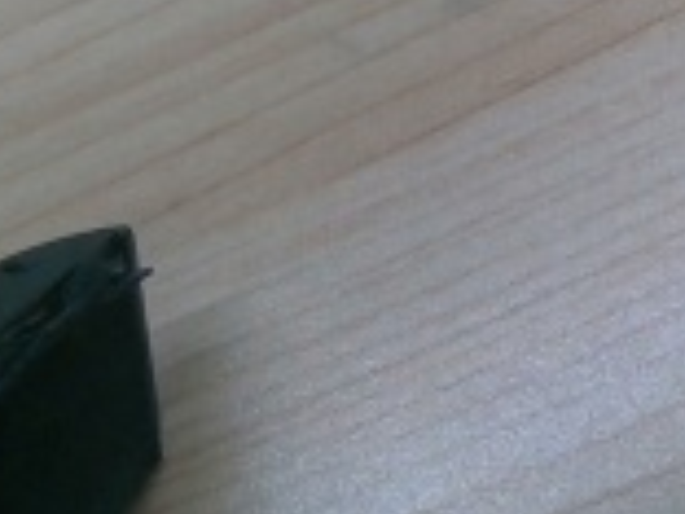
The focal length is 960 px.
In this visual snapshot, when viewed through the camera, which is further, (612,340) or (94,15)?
(94,15)

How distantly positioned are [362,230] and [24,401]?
4.6cm

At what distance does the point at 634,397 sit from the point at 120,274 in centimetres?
5.2

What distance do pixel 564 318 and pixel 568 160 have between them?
2.0 centimetres

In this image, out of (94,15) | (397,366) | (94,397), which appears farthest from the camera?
(94,15)

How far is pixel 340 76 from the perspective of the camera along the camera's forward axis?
11.8 centimetres

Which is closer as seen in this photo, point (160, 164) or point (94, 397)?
point (94, 397)

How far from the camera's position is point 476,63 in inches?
4.55

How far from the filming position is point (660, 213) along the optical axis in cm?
10.4

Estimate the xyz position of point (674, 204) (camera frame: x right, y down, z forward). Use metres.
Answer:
(0.038, -0.006, 0.104)

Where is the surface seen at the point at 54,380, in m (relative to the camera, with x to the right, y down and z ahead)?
(-0.021, 0.009, 0.076)

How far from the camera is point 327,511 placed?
98mm

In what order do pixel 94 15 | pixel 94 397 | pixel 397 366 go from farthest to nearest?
pixel 94 15, pixel 397 366, pixel 94 397

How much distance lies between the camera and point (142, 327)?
8.8 cm

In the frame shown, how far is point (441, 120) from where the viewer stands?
113 mm

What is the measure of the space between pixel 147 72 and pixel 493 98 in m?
0.04

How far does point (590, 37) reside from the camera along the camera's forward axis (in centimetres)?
11.4

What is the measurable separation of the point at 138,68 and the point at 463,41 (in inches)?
1.60

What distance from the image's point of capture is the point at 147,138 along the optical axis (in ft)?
0.39

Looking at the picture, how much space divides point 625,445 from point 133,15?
81 mm

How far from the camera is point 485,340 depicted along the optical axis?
102 mm

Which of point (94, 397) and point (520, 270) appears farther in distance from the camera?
point (520, 270)

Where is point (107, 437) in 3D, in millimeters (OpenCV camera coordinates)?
(-19, 15, 84)
